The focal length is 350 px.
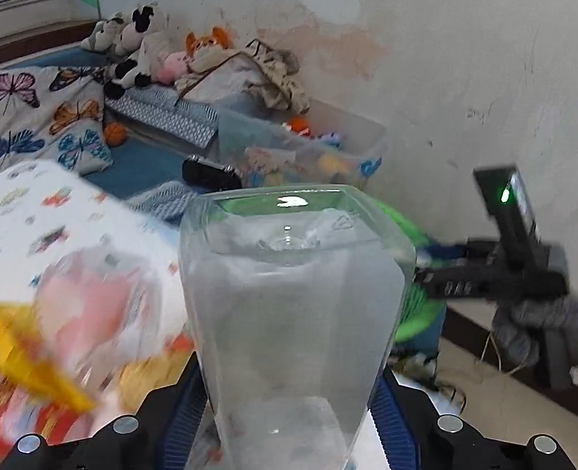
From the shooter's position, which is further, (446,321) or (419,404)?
(446,321)

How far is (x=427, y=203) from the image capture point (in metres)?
1.005

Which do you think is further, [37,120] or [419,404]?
[37,120]

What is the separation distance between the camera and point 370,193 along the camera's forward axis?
3.578ft

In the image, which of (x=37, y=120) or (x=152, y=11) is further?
(x=152, y=11)

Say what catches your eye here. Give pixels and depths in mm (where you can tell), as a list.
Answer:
- clear plastic bottle [294, 317]
- patterned tablecloth [6, 216]: 338 mm

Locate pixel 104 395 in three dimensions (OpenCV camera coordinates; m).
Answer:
(-0.142, 0.120, 0.216)

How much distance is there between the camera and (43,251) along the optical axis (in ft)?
1.020

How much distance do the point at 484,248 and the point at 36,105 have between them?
1.228 meters

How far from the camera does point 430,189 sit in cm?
98.1

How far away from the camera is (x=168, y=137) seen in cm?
107.9

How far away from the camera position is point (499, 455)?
5.8cm

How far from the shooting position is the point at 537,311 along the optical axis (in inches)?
8.92

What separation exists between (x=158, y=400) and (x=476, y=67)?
992 millimetres

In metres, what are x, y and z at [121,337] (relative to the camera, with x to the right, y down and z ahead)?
(-0.134, 0.079, 0.242)

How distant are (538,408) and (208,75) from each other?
173.9cm

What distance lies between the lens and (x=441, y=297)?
25.2cm

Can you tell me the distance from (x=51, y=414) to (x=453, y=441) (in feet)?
0.688
